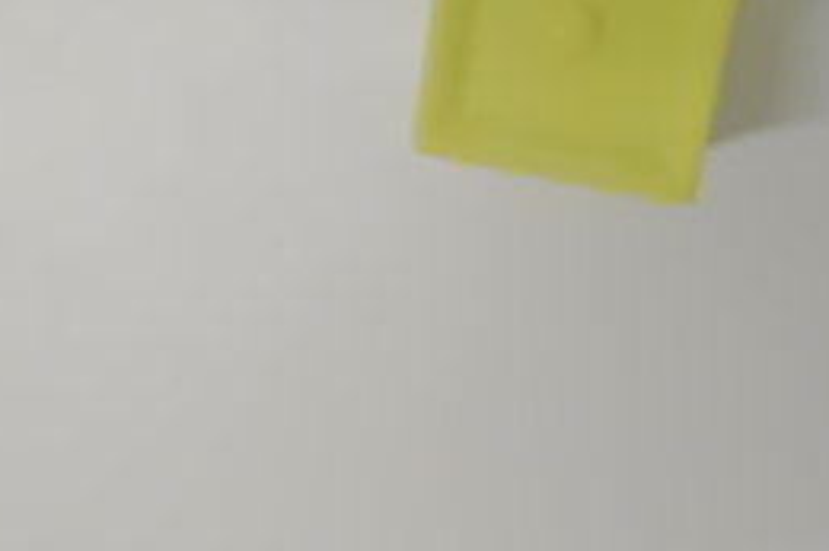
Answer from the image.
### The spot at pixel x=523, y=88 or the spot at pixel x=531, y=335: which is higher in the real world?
the spot at pixel x=523, y=88

